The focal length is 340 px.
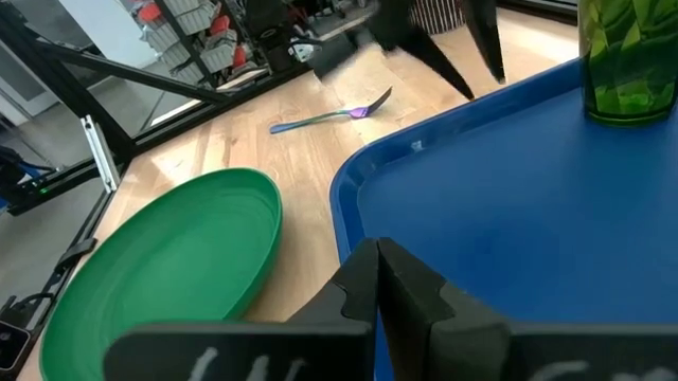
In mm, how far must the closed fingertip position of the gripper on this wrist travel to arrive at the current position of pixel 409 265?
27

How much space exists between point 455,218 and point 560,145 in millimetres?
112

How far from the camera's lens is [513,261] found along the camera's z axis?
0.228 metres

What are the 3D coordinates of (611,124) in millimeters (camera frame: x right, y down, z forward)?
(223, -55, 278)

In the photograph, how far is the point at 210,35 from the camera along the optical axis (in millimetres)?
2417

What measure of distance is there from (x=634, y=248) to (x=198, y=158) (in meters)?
0.535

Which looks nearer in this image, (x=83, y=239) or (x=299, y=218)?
(x=299, y=218)

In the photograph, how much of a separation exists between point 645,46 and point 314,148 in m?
0.318

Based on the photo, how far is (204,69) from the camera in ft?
7.577

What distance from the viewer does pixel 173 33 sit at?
2.077 m

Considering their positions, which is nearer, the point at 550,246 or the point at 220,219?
the point at 550,246

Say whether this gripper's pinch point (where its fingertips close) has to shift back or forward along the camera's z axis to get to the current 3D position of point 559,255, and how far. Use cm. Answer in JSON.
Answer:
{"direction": "forward", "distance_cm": 10.9}

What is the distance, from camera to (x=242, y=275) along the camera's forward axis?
1.018 feet

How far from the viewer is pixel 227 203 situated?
1.288 ft

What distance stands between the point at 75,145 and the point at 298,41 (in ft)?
11.331

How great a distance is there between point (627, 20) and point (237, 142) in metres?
0.466

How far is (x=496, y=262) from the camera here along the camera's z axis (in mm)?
232

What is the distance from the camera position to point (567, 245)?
0.728ft

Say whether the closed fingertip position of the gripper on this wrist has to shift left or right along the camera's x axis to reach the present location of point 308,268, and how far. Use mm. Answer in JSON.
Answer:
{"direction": "left", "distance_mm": 37}

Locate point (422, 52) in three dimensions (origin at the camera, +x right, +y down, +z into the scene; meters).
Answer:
(0.055, -0.093, 0.228)

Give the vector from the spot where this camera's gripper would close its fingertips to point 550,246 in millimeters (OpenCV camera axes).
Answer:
(129, 18, 116)

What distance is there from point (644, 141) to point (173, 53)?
8.140 ft

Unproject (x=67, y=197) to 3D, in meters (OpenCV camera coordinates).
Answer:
(-0.555, 0.012, 0.691)

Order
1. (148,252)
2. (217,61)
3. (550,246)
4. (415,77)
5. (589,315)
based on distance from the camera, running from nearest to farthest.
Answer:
(589,315) → (550,246) → (148,252) → (415,77) → (217,61)

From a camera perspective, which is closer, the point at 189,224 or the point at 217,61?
the point at 189,224

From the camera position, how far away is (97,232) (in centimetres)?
49.4

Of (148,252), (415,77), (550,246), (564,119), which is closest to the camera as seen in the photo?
(550,246)
